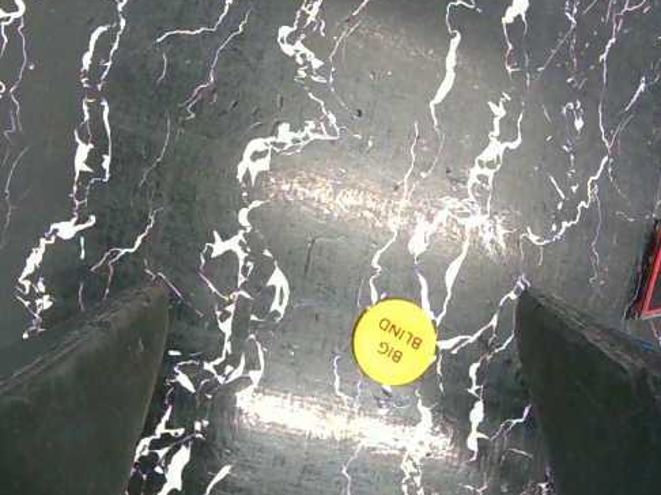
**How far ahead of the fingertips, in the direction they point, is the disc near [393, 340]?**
3.3 inches

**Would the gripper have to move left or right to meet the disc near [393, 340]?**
right

